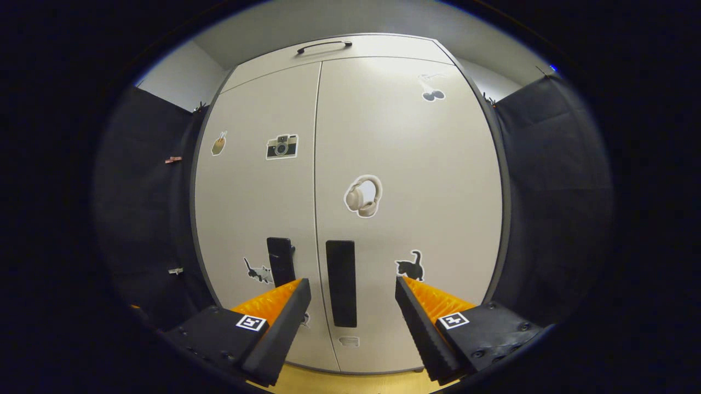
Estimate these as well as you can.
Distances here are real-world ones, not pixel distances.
* **spatial distance the spot at pixel column 394, row 211 to the spot at pixel column 224, row 290:** 13.8 in
* **the spot at pixel column 304, row 169 z-depth:** 8.2 in
* **d(the spot at pixel column 420, row 161, the spot at pixel column 260, row 158):** 8.3 in
